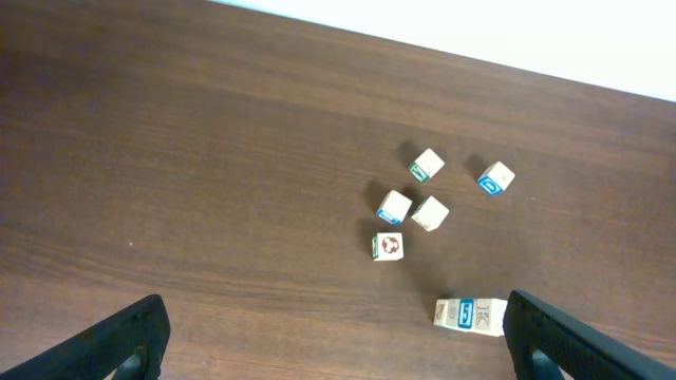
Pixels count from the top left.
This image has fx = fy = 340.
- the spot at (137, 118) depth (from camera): 44.6 cm
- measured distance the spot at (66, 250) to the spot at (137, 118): 18.0 cm
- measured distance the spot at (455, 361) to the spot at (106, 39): 63.1 cm
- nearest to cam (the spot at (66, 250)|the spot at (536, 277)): the spot at (66, 250)
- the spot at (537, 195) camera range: 50.2 cm
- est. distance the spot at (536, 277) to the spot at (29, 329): 60.4 cm
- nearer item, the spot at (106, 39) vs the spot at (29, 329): the spot at (29, 329)
